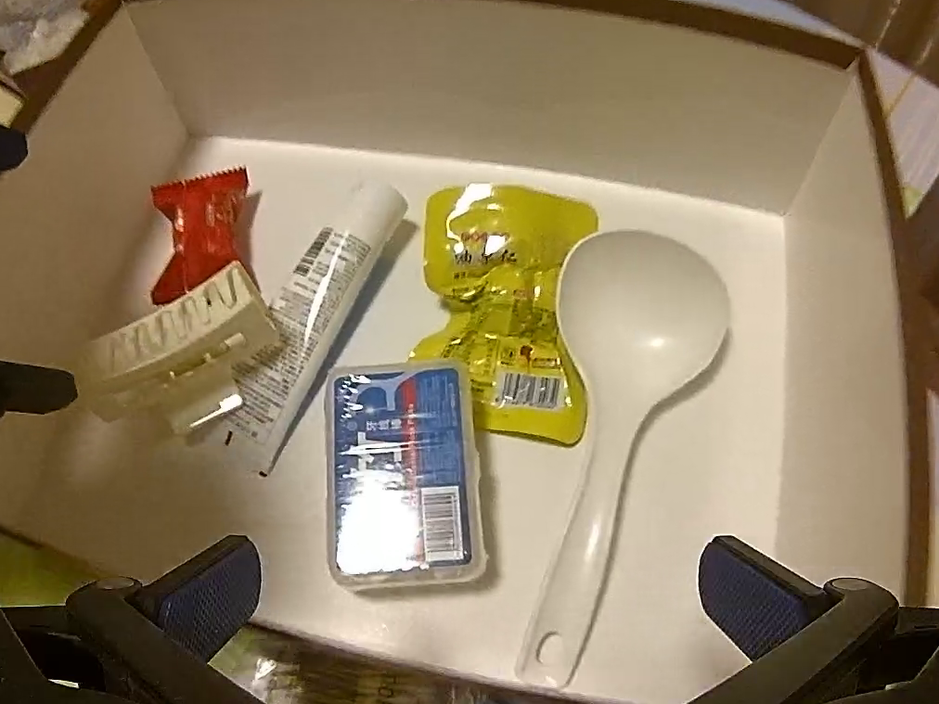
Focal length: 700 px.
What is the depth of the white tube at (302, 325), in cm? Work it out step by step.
Actual span ~ 13.2 cm
Edges: (241, 443), (377, 184)
Apparent span = sqrt((377 - 241)**2 + (443 - 184)**2) = 293 px
Distance = focal length * actual span / apparent span = 700 * 13.2 / 293 = 31.5 cm
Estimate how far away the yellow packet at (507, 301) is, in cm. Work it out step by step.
Actual span ~ 10.6 cm
Edges: (494, 431), (519, 186)
Apparent span = sqrt((519 - 494)**2 + (431 - 186)**2) = 246 px
Distance = focal length * actual span / apparent span = 700 * 10.6 / 246 = 30.2 cm
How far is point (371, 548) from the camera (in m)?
0.240
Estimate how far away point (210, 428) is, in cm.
29.2
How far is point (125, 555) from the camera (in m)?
0.271
